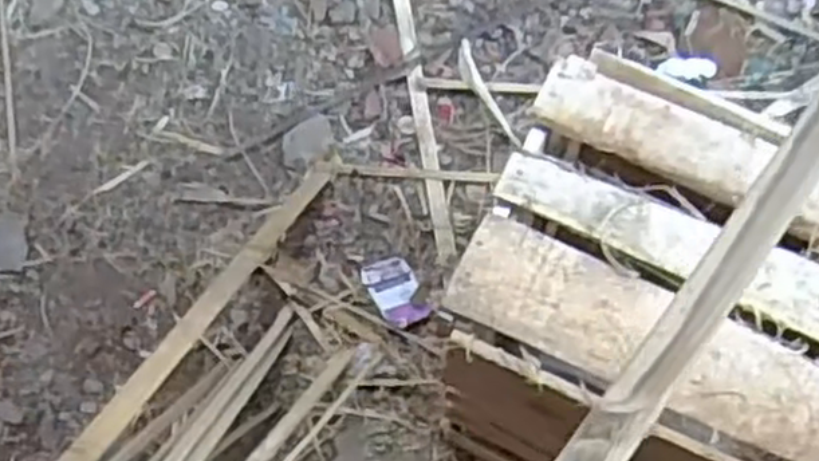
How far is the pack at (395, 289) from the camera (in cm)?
127.4
